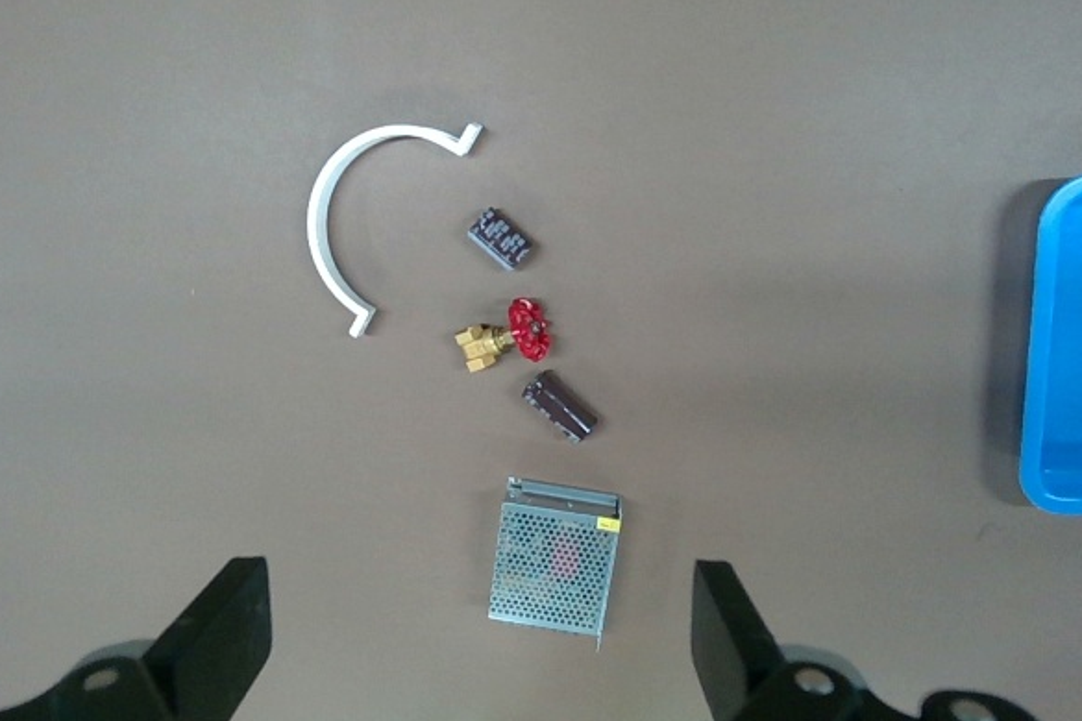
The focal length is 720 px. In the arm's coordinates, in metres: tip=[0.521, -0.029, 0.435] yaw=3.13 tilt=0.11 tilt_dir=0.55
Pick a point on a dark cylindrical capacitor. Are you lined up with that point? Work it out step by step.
Dark cylindrical capacitor: pixel (561, 405)
Going straight down, the gripper lands at: (561, 327)
Offset right in the picture ≈ 0.001 m
Offset up in the picture ≈ -0.063 m
Picture right, in the arm's axes = (cos(yaw), sin(yaw)) = (cos(3.13), sin(3.13)) = (-1.000, 0.012)
Picture up, in the arm's axes = (-sin(yaw), cos(yaw)) = (-0.012, -1.000)
Move = offset right × picture right + offset up × picture up = 0.001 × (-1.000, 0.012) + (-0.063) × (-0.012, -1.000) = (0.000, 0.063) m
New position = tip + move = (0.521, -0.029) + (0.000, 0.063) = (0.521, 0.034) m
Length of the move = √(0.000² + 0.063²) = 0.063 m
Lined up (within 0.02 m)? 0.063 ≥ 0.02, so no
